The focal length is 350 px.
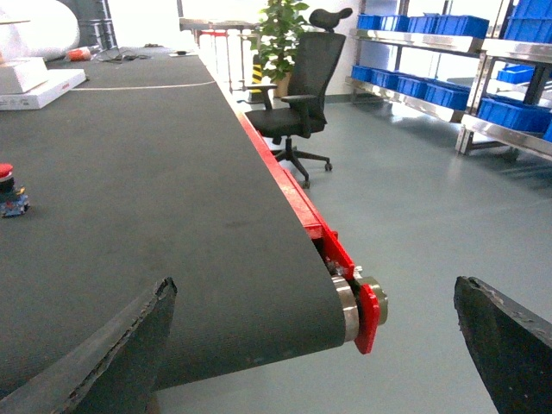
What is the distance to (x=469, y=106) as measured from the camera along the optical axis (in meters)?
2.775

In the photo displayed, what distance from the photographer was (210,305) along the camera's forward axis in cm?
39.4

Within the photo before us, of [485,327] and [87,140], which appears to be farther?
[87,140]

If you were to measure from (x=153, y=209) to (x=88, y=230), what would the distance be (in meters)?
0.102

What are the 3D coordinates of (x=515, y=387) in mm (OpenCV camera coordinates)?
(52, 39, 78)

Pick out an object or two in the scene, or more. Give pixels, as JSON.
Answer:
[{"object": "black office chair", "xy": [297, 90]}]

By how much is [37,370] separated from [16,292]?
12.4cm

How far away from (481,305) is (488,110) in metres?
3.028

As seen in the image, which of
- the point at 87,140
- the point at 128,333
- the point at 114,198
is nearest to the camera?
the point at 128,333

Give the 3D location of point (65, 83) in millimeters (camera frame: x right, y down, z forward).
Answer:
(-834, -508, 1327)

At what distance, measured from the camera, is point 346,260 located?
0.471 m

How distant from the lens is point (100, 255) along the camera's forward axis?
46.6 cm

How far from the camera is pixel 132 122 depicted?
1008mm

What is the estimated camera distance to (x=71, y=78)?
4.513ft

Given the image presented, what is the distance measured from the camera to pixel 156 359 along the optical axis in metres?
0.088

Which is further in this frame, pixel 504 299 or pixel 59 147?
pixel 59 147

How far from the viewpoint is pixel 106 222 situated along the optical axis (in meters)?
0.535

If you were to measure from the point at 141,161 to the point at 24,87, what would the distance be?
26.57 inches
